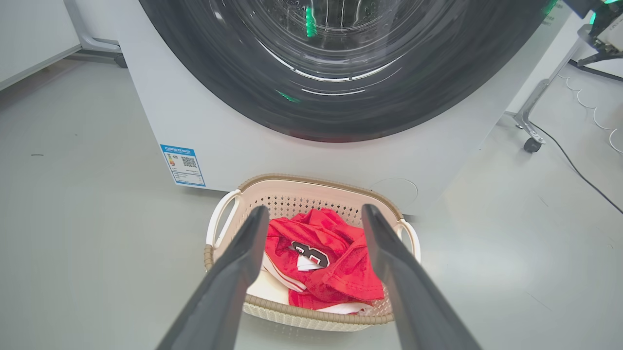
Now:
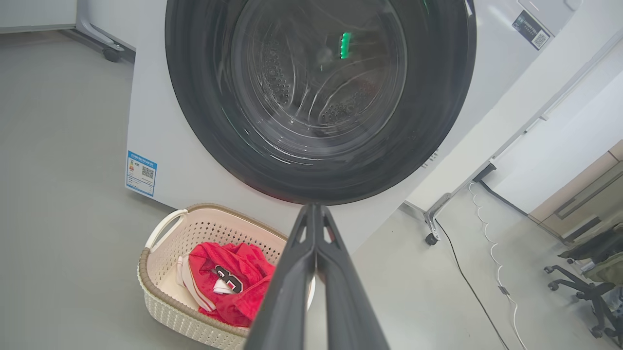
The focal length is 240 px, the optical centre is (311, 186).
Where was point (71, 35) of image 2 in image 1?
[82, 57]
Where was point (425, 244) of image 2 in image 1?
[524, 153]
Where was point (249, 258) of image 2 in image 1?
[326, 225]
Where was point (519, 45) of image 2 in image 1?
out of view
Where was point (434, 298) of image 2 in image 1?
[555, 213]
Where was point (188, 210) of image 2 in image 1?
[240, 189]
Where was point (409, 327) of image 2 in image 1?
[534, 254]
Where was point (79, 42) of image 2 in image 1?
[90, 61]
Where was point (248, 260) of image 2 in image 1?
[326, 228]
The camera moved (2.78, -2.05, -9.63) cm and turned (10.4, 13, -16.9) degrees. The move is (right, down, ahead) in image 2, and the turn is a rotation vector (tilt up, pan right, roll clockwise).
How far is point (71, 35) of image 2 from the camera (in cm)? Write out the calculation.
Match in image 1: (82, 57)
Lens distortion: too large to triangulate
Depth by eye ~ 79.6 cm
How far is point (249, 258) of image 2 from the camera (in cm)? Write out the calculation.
Match in image 1: (326, 225)
Lens distortion: small
Without the rotation = (326, 225) rotated by (-10.4, -13, 16.9) degrees = (252, 267)
Disparity in y = 267 - 258 = 9 px, too small to triangulate
Depth by eye ~ 45.9 cm
